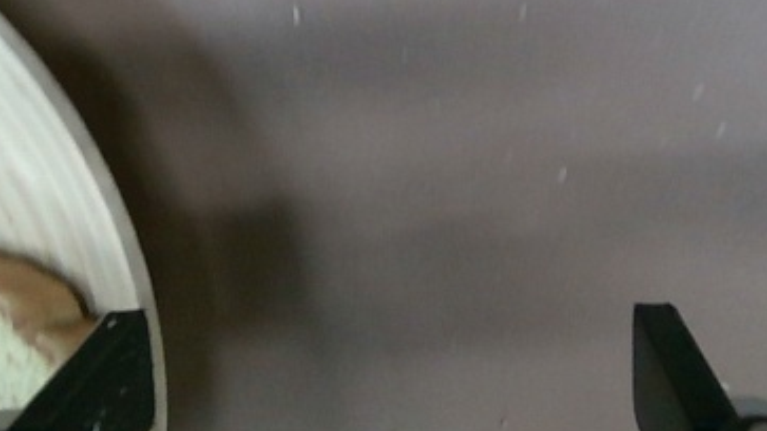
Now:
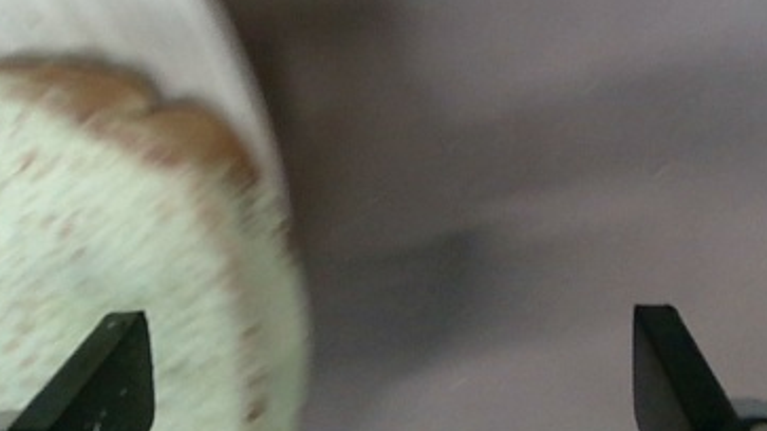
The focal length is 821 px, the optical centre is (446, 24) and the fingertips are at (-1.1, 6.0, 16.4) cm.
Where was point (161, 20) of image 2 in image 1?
[96, 249]
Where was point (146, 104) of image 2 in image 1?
[72, 315]
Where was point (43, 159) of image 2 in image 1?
out of view
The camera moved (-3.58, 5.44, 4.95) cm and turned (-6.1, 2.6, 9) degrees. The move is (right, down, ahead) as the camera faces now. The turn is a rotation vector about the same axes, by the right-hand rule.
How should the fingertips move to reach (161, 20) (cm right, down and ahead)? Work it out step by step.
Same point in image 1: (96, 249)
Lens distortion: small
Without the rotation = (96, 249) rotated by (6.1, -2.6, -9) degrees = (94, 215)
Shift in y = 215 - 20 = 195 px
Pixels from centre = 215 - 24 = 191 px
Depth = (focal length * move down - pixels from centre * move ahead) / shift = (821 * 5.44 - 191 * 4.95) / 195 = (4466.24 - 945.45) / 195 = 3520.79 / 195 = 18.1 cm
Right of the camera = (x - centre x) * depth / focal length = (161 - 446) * 18.1 / 821 = -6.3 cm
Down from the camera = (y - centre y) * depth / focal length = (20 - 24) * 18.1 / 821 = -0.1 cm
From the fingertips = (right, down, depth) - fingertips = (-6.3, -0.1, 18.1) - (-1.1, 6.0, 16.4) = (-5.2, -6.1, 1.7) cm
Between the fingers? no
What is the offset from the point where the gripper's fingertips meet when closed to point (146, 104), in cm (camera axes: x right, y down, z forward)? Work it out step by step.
Same point in image 1: (72, 315)
Lens distortion: small
Without the rotation = (72, 315) rotated by (6.1, -2.6, -9) degrees = (83, 281)
Shift in y = 281 - 104 = 177 px
Pixels from centre = 281 - 24 = 257 px
Depth = (focal length * move down - pixels from centre * move ahead) / shift = (821 * 5.44 - 257 * 4.95) / 177 = (4466.24 - 1272.15) / 177 = 3194.09 / 177 = 18.0 cm
Right of the camera = (x - centre x) * depth / focal length = (146 - 446) * 18.0 / 821 = -6.6 cm
Down from the camera = (y - centre y) * depth / focal length = (104 - 24) * 18.0 / 821 = 1.8 cm
From the fingertips = (right, down, depth) - fingertips = (-6.6, 1.8, 18.0) - (-1.1, 6.0, 16.4) = (-5.5, -4.2, 1.6) cm
Between the fingers? no
